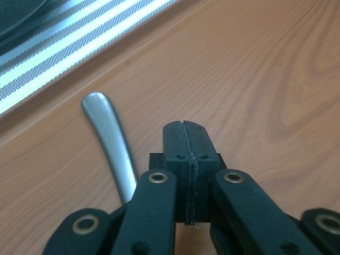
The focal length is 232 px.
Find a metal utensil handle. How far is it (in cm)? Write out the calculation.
Position in the image: (109, 135)
Endpoints: (104, 150), (125, 140)
Size in the image = sqrt((125 - 104)^2 + (150 - 140)^2) = 23 px
Physical size ≈ 1.3 cm
Depth = focal length * physical size / size in the image = 232 * 1.3 / 23 = 13.1 cm
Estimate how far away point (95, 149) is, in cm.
13.4
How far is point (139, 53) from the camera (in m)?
0.176
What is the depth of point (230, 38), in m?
0.182
